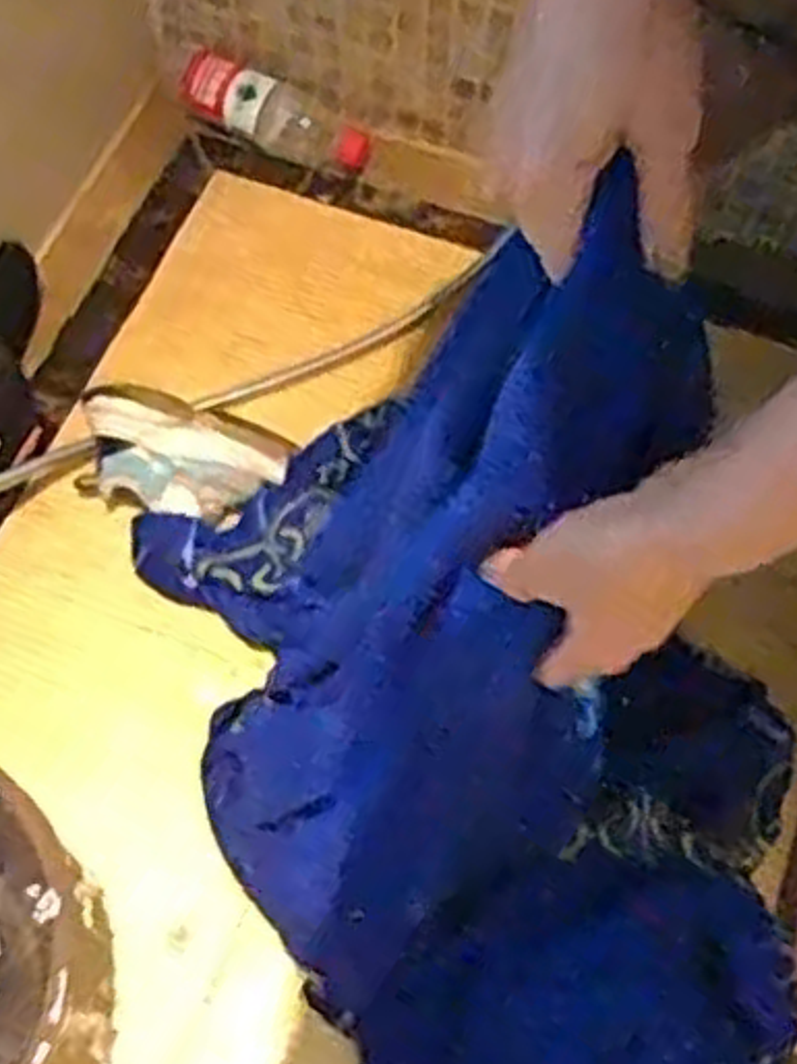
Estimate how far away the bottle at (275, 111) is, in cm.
123.0
